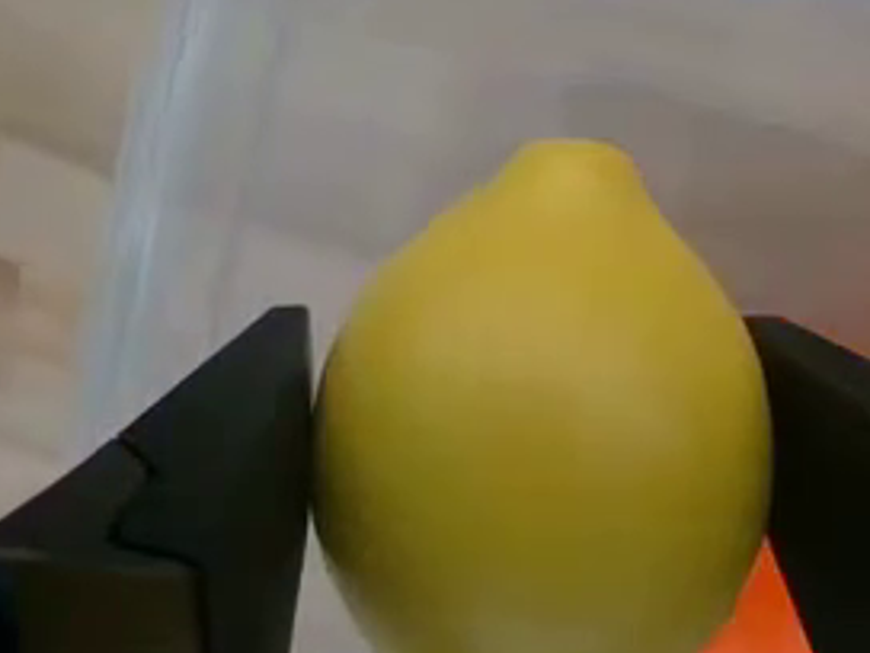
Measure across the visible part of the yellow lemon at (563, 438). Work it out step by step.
Physical size ≈ 4.4 cm
Edge pixels: (345, 595), (738, 314)
Apparent size = √((738 - 345)² + (595 - 314)²) = 483 px
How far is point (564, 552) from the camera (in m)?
0.085
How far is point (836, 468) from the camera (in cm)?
8.8
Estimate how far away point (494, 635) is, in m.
0.088
